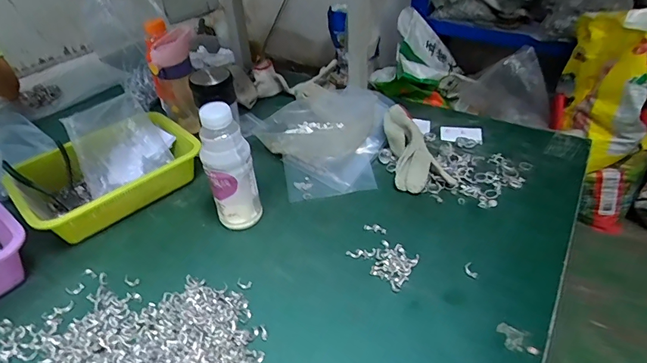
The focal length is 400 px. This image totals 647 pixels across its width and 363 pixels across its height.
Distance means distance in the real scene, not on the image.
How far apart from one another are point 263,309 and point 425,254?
23.1 cm

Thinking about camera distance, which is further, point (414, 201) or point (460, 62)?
point (460, 62)

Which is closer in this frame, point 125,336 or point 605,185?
point 125,336

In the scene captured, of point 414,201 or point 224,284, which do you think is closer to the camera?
point 224,284

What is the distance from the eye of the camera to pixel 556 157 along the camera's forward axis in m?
0.732

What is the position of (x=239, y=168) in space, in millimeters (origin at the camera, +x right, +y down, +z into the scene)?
(-115, -18, 554)

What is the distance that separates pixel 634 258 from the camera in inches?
57.24

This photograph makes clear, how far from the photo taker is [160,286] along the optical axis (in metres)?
0.544

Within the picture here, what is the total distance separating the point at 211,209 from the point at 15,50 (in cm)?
170.0

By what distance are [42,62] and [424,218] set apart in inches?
77.62

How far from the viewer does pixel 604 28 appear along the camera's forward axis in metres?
1.243

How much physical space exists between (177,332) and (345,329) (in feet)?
0.662

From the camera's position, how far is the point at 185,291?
53.5cm

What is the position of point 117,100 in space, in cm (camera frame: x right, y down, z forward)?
(-36.3, -14.2, 71.2)

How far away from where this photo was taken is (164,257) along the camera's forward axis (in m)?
0.587

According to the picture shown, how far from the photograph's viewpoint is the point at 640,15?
1154 mm

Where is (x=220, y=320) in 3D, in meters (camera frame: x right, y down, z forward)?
(-0.126, 0.170, 0.494)

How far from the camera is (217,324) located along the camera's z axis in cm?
49.1

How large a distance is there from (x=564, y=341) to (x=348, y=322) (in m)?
1.048

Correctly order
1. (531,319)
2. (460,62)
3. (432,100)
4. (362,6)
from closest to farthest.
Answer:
1. (531,319)
2. (362,6)
3. (432,100)
4. (460,62)

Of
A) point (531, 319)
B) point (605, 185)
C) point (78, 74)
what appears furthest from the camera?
point (605, 185)

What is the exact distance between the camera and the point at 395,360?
45.5 cm

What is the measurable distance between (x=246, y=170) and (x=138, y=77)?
53.4 centimetres
